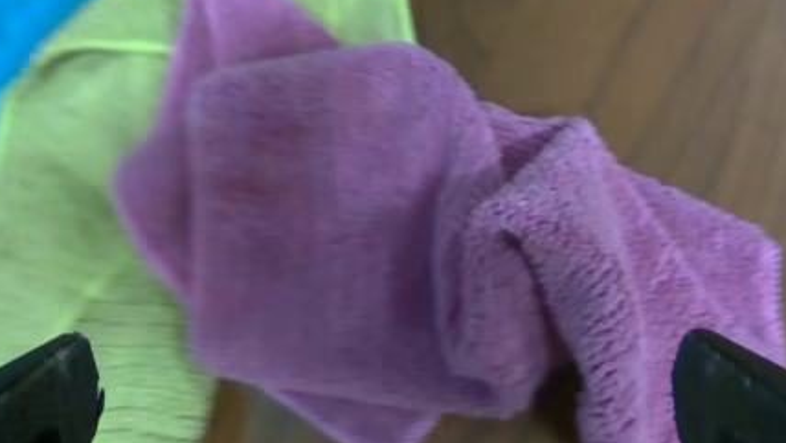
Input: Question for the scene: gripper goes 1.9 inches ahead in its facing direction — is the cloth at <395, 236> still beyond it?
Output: yes
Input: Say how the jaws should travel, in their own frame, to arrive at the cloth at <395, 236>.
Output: right by 0.2 inches, then down by 1.3 inches, then forward by 3.9 inches
